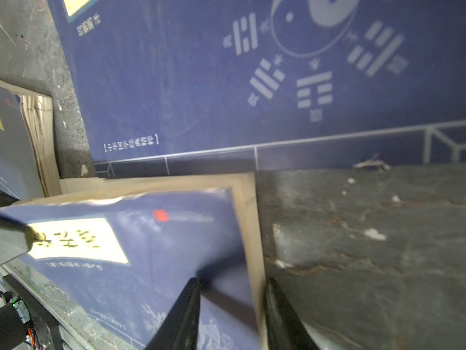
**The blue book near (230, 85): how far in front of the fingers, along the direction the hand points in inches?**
approx. 0.8 inches

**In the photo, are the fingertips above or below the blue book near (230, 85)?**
below

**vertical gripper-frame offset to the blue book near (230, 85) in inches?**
3.2 inches up

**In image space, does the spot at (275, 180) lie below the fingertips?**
no

